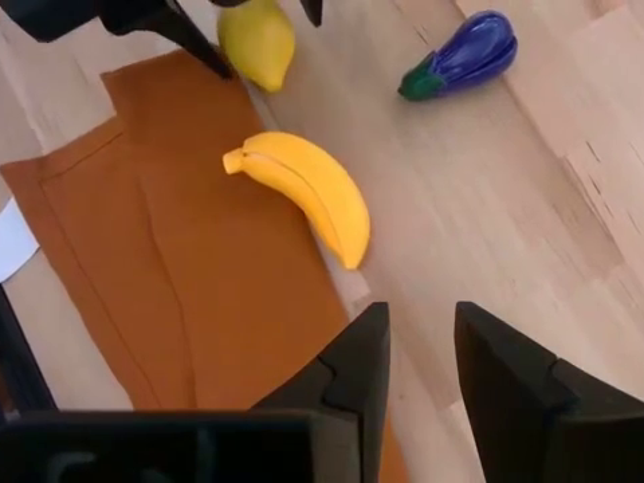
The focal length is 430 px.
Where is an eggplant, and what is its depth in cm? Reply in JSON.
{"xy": [466, 54], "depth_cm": 24.9}
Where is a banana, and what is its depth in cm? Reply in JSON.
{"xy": [303, 188], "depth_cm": 24.3}
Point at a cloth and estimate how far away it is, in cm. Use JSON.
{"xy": [177, 281], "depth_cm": 25.9}
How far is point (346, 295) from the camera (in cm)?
26.1
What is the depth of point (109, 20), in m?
0.190
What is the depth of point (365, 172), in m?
0.270
